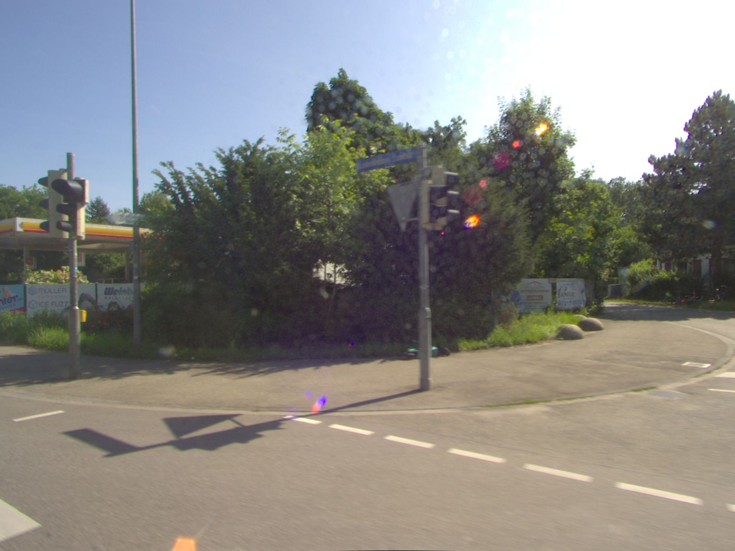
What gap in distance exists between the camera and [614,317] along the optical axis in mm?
17761

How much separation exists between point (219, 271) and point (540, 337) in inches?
323

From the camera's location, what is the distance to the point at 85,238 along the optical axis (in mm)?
7907

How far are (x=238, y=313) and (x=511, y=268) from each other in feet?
23.5

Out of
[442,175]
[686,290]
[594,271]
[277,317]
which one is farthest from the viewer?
[686,290]

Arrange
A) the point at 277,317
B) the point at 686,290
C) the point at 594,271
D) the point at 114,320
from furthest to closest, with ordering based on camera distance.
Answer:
the point at 686,290, the point at 594,271, the point at 114,320, the point at 277,317

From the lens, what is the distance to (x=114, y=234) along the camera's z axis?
34.9m

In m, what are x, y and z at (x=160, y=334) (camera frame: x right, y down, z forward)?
(-5.01, 1.37, 11.20)

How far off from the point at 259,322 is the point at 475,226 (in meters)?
5.77

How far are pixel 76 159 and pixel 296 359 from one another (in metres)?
5.21

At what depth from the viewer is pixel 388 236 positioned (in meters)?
12.4

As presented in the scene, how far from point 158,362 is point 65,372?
4.95 feet

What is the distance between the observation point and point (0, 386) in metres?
7.20

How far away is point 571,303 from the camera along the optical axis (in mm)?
17823

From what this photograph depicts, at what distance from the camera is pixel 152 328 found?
11.0 metres

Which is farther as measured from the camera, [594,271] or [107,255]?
[107,255]

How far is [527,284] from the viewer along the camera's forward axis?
17.6m

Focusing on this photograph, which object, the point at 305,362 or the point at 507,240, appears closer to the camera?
the point at 305,362

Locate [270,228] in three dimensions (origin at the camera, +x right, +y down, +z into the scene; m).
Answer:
(-2.17, -1.01, 10.37)

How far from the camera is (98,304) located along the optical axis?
1395 centimetres

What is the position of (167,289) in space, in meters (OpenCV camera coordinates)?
(-5.45, 0.39, 12.67)

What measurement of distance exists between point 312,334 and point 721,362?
8.76 meters

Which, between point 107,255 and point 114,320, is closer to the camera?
point 114,320
